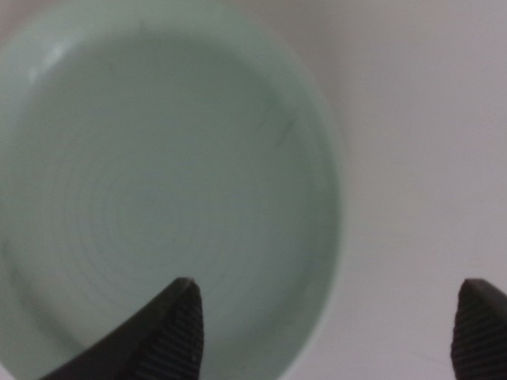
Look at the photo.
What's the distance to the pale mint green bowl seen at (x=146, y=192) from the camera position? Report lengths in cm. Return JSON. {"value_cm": 22.3}
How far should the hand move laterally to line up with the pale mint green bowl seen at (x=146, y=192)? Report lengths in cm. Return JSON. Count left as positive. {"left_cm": 7.5}
